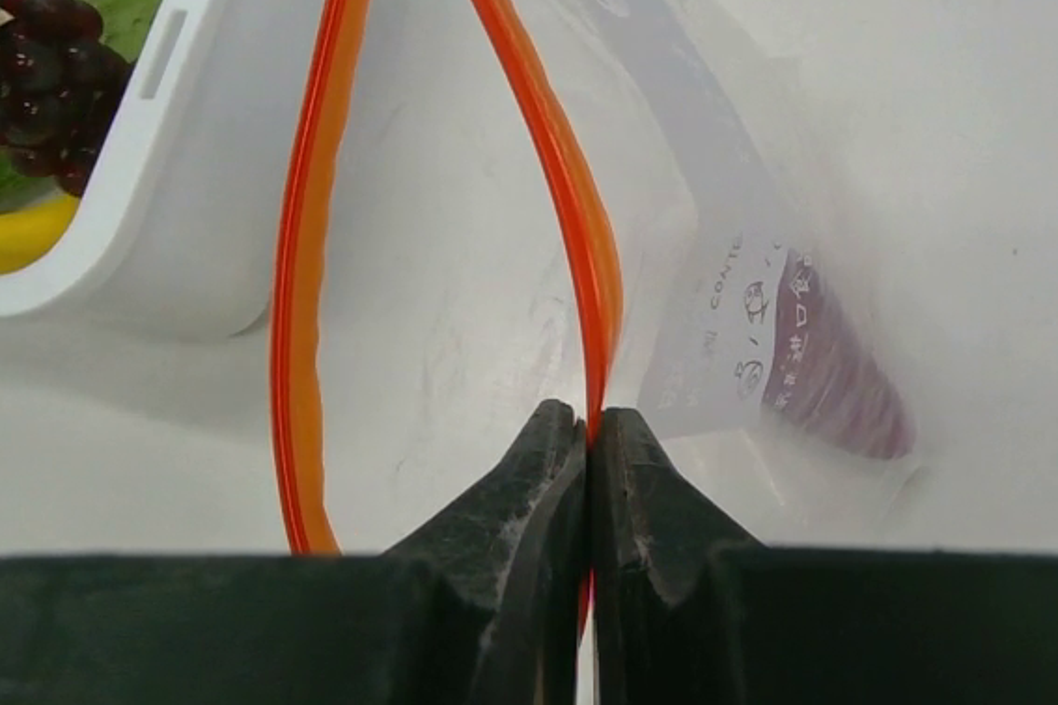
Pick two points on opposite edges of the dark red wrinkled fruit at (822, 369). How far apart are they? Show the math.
Physical size ≈ 5.3 cm
Endpoints: (765, 408), (861, 344)
Apparent size = √((861 - 765)² + (408 - 344)²) = 115 px
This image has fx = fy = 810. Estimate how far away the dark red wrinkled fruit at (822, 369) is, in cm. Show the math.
Depth = focal length × physical size / apparent size = 810 × 5.3 / 115 = 37.3 cm
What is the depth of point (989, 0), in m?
0.398
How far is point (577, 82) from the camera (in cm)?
40.3
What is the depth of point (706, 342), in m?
0.360
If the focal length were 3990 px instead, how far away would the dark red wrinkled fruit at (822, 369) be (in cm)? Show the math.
Depth = focal length × physical size / apparent size = 3990 × 5.3 / 115 = 183.9 cm
